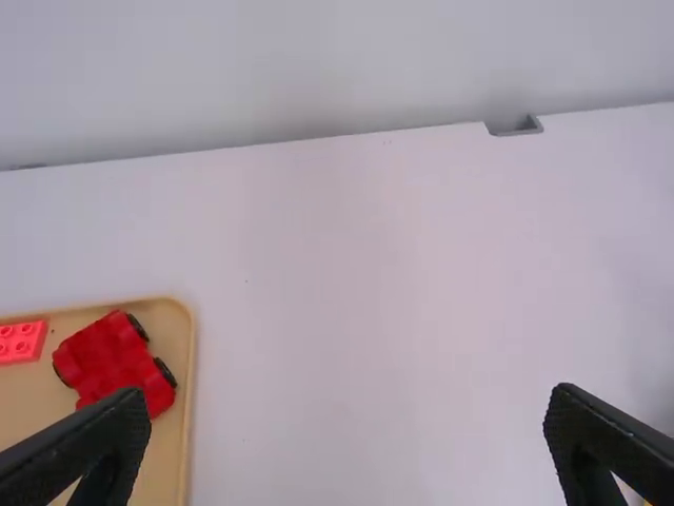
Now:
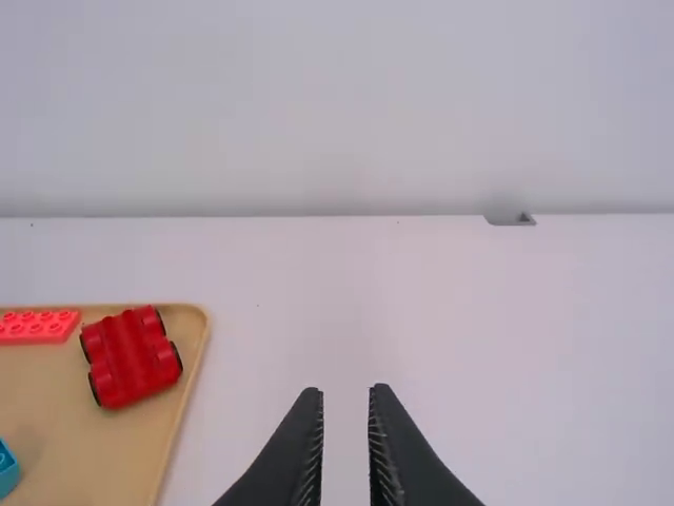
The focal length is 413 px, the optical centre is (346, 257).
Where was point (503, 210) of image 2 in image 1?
[506, 110]
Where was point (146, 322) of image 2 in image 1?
[123, 336]
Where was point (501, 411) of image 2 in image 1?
[511, 391]
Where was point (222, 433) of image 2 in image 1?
[233, 451]
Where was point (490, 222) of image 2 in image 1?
[491, 133]
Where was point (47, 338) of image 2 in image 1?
[17, 360]
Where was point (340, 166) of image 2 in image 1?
[312, 77]
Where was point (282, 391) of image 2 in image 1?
[286, 392]
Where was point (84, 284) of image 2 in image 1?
[39, 273]
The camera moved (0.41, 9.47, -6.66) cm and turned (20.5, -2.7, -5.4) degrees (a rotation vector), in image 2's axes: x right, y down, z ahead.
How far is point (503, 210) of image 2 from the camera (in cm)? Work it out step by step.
Same point in image 1: (506, 110)
Lens distortion: small
With the camera's turn undone = (506, 110) rotated by (-20.5, 2.7, 5.4) degrees = (526, 278)
Disparity in y = 278 - 210 = 68 px
Pixels from centre = 278 - 257 = 21 px
Depth = (focal length * move down - pixels from centre * move ahead) / disparity = (413 * 9.47 - 21 * (-6.66)) / 68 = (3911.11 - (-139.86)) / 68 = 4050.97 / 68 = 59.6 cm
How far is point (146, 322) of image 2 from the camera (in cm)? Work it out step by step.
Same point in image 1: (123, 336)
Lens distortion: small
With the camera's turn undone = (123, 336) rotated by (-20.5, 2.7, 5.4) degrees = (105, 479)
Disparity in y = 479 - 322 = 157 px
Pixels from centre = 479 - 257 = 222 px
Depth = (focal length * move down - pixels from centre * move ahead) / disparity = (413 * 9.47 - 222 * (-6.66)) / 157 = (3911.11 - (-1478.52)) / 157 = 5389.63 / 157 = 34.3 cm
